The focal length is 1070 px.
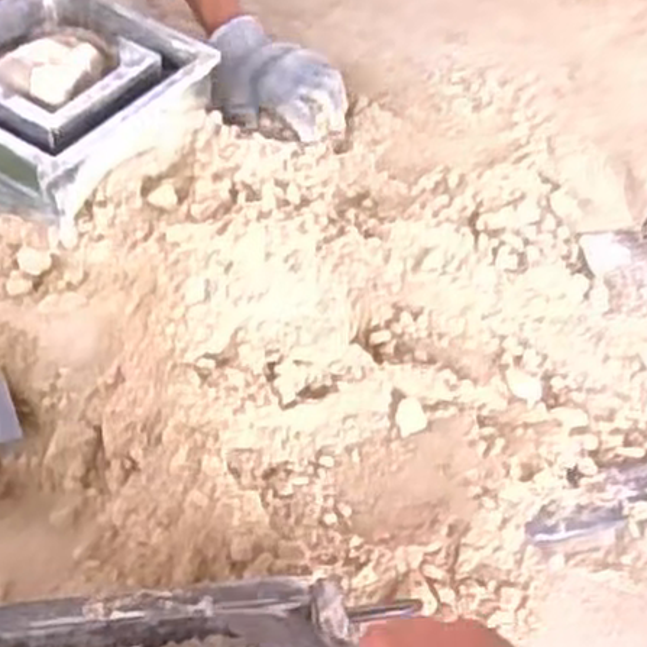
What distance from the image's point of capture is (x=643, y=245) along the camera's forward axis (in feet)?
3.560

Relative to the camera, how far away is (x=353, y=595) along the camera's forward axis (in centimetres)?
80.1

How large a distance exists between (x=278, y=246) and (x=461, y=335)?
19.1 cm

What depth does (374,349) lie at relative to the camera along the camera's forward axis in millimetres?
962

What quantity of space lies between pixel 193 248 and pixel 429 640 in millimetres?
554

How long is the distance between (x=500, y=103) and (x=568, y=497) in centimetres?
50.2

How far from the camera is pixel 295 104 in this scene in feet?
3.568

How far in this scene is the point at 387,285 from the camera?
99.0 centimetres

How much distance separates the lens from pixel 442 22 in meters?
1.328

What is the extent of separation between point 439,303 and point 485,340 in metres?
0.055

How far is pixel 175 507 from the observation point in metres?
0.808

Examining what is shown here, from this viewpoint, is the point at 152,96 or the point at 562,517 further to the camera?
the point at 152,96

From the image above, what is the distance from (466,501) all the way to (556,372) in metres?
0.178

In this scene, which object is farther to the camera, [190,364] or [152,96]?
[152,96]

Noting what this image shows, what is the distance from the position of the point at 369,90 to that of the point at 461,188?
17.2cm

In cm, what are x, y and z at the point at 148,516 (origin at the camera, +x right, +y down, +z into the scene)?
(-13.6, 14.9, 81.7)

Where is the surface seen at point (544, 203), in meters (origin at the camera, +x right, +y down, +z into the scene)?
(0.222, -0.119, 1.094)

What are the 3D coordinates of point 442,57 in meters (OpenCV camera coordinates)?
(0.136, -0.303, 1.260)

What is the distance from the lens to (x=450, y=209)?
3.533ft

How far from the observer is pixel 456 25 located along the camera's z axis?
1.324 meters
